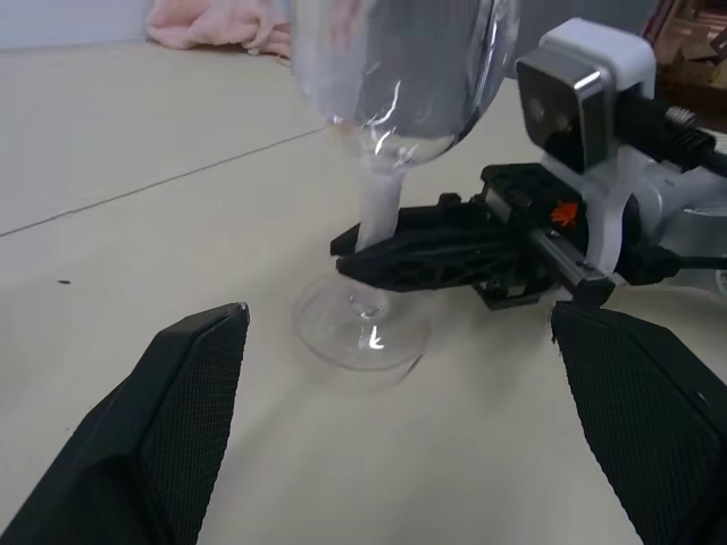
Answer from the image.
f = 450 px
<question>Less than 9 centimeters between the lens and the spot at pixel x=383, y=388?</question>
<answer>no</answer>
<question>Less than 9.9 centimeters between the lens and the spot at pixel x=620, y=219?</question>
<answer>no</answer>
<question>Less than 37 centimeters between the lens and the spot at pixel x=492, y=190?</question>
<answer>yes</answer>
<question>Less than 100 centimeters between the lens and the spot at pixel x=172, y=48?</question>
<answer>yes</answer>
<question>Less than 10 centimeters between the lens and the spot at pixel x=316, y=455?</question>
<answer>no</answer>
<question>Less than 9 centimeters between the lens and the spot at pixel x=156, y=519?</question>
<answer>yes</answer>
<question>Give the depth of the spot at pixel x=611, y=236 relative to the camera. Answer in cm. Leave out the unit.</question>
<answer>20.1</answer>
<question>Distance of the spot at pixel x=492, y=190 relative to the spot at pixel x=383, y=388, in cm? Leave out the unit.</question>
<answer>10.9</answer>
